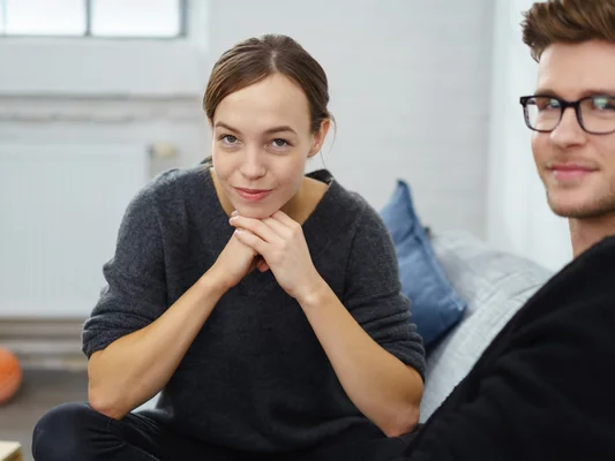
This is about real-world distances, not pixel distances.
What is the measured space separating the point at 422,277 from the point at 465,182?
1272 mm

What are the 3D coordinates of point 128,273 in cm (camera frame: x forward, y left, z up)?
(156, 30, -7)

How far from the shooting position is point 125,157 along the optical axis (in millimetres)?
3330

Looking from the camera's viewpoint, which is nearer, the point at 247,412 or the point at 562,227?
the point at 247,412

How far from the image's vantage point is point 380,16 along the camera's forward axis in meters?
3.28

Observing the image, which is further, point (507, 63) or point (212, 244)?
point (507, 63)

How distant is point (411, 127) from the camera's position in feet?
10.9

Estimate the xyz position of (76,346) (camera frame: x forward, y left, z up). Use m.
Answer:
(3.57, 0.90, -0.45)

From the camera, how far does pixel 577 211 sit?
1.04 m

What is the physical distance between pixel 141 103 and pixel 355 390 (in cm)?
222

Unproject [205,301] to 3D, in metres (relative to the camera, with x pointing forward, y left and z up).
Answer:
(1.49, 0.16, -0.12)

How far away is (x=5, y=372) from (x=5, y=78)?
1081 mm

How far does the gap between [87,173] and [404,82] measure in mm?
1197

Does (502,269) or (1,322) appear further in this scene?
(1,322)

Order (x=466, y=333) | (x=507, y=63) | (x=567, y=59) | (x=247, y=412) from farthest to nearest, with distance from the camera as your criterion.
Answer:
(x=507, y=63), (x=466, y=333), (x=247, y=412), (x=567, y=59)

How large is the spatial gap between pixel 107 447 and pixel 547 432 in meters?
0.82

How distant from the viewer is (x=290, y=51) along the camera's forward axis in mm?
1488

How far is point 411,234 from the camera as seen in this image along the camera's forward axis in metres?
2.36

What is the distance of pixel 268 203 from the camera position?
151 centimetres

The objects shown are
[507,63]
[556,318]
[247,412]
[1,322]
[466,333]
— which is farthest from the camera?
[1,322]

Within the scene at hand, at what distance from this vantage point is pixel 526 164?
2647 millimetres

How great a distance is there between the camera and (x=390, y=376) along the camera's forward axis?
4.89ft

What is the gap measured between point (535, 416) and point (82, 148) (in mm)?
2715
